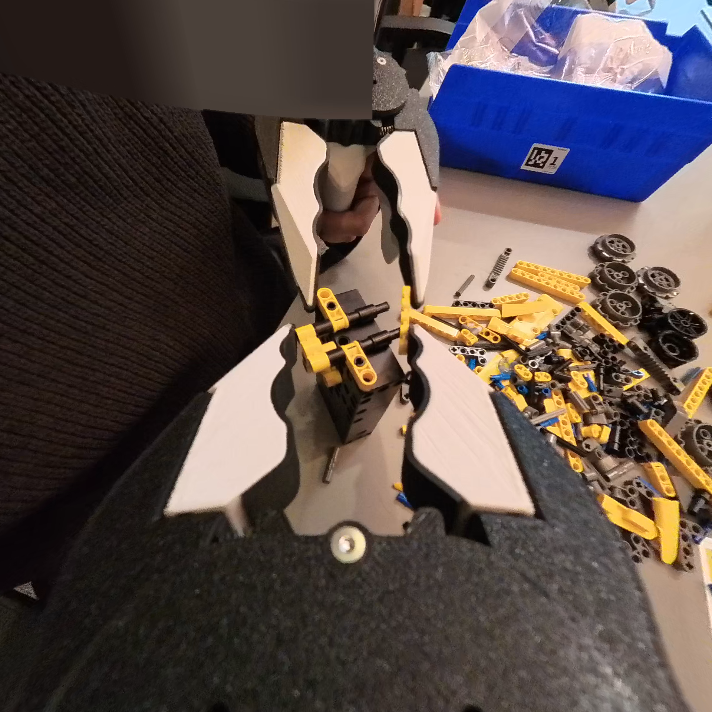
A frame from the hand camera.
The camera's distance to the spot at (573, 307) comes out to 0.292 m.
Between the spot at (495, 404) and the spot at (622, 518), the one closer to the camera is the spot at (495, 404).
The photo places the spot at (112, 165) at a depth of 0.163 m.
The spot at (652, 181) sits 0.342 m from the camera.
